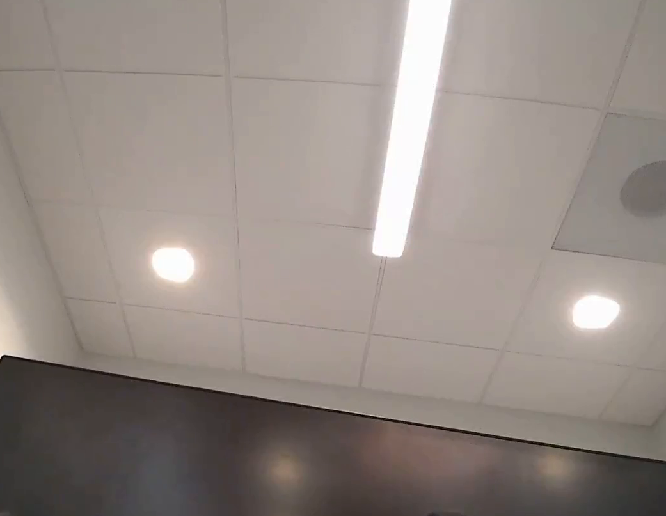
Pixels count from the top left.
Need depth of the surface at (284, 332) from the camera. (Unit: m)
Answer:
About 2.969 metres
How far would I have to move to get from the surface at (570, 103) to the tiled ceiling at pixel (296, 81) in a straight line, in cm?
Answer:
About 86.5 centimetres
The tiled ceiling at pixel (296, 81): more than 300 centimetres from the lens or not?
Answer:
No
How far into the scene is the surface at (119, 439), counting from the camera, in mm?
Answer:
About 356 millimetres
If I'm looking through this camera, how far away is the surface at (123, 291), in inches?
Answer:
About 113.7 inches
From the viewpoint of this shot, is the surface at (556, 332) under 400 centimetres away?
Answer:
Yes
